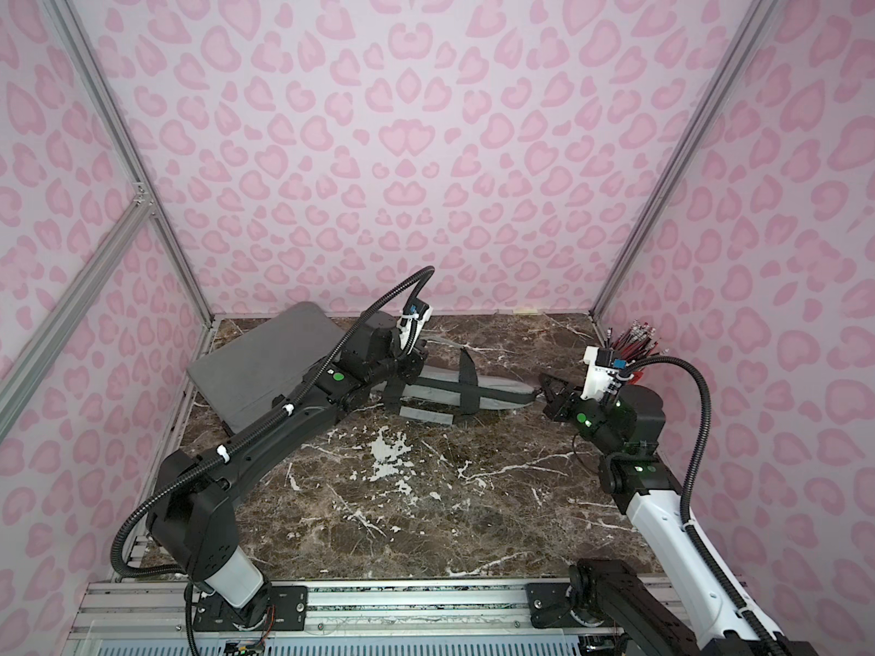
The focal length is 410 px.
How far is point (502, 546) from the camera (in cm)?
82.2
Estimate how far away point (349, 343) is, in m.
0.606
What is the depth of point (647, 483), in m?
0.560
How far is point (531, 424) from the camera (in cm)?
98.9
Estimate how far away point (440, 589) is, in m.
0.784
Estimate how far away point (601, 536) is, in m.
0.832
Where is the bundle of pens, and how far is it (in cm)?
(634, 338), 93.3 cm
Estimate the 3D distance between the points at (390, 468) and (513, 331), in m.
0.557
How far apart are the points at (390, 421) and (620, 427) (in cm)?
52.5
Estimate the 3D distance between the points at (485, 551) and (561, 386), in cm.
36.8
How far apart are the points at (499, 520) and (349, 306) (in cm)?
72.7
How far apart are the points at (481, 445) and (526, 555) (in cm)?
24.2
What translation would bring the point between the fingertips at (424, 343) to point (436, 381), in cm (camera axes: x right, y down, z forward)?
2.4, 7.6, 0.6
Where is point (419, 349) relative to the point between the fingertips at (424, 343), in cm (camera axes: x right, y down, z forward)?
-1.8, 1.3, -9.4
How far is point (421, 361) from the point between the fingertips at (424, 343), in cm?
11.1
